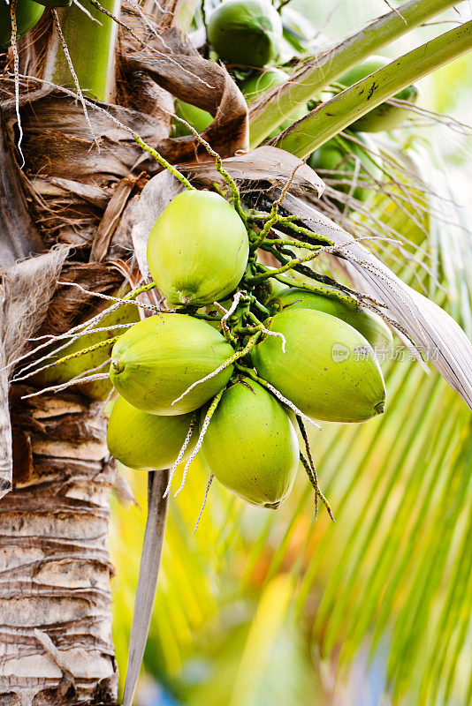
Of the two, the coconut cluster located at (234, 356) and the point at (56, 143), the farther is the point at (56, 143).
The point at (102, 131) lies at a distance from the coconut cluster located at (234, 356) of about 0.7 m.
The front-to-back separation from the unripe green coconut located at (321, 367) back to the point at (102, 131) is 0.4 m.
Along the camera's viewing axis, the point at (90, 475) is 2.2 m out.
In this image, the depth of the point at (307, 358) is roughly 1.5 m.
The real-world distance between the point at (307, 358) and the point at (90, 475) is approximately 0.8 m.
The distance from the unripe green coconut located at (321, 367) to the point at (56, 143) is 0.8 m.
